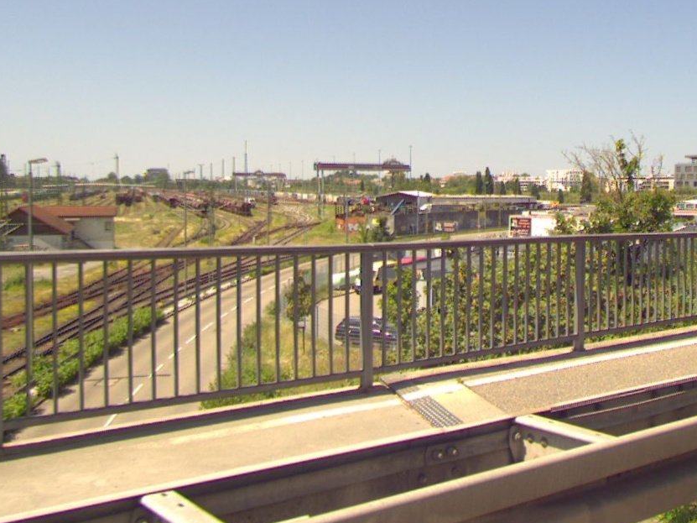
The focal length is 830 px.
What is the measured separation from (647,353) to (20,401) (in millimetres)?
31742

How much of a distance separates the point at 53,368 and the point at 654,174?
103 feet

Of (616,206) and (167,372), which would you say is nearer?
(616,206)

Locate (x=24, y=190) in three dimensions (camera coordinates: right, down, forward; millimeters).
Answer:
(-14645, -3159, 39094)

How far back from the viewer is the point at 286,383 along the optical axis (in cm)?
3866

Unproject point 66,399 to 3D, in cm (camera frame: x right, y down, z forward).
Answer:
(-1236, 582, 3828)

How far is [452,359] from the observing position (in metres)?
9.36

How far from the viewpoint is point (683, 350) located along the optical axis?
23.7 ft

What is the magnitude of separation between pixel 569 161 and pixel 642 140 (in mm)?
1677

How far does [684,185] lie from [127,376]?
31.4 meters

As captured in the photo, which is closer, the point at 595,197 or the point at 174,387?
the point at 595,197

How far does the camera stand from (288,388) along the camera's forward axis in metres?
36.8

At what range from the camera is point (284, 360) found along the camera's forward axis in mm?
43113

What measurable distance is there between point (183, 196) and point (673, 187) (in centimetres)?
5509

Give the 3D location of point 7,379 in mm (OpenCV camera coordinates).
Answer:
(-17004, 5612, 43637)

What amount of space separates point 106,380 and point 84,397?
10.6ft

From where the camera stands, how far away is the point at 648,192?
17299 mm

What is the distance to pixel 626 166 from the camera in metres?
18.0

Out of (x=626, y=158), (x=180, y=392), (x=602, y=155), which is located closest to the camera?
(x=602, y=155)

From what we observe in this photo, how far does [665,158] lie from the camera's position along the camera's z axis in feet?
56.3

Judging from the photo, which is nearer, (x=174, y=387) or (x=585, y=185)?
(x=585, y=185)

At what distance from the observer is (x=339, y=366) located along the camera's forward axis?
36.4 meters

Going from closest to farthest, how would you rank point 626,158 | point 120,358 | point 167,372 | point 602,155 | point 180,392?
point 602,155 < point 626,158 < point 180,392 < point 167,372 < point 120,358
